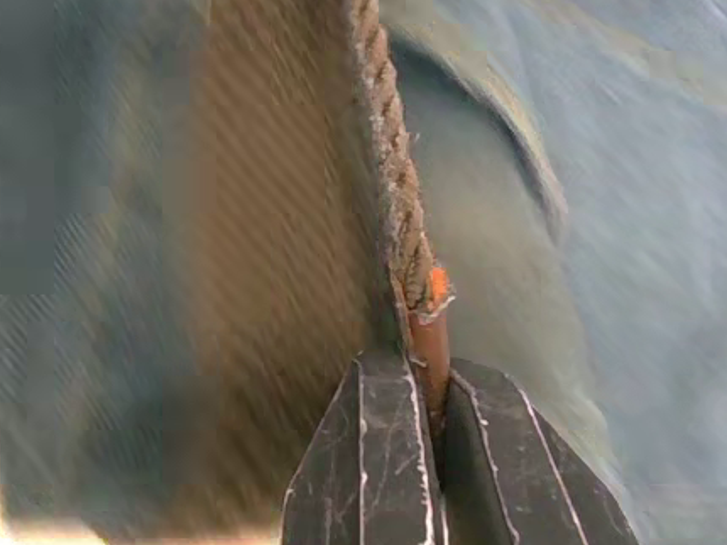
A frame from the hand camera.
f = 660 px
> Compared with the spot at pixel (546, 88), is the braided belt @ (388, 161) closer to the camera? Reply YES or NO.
YES
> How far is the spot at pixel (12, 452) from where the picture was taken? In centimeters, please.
10.7
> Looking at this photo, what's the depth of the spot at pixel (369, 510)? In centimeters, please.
6.1
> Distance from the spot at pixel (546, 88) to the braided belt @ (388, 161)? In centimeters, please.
11.1
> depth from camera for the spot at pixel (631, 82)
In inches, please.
8.4
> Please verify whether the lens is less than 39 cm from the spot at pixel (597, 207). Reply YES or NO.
YES
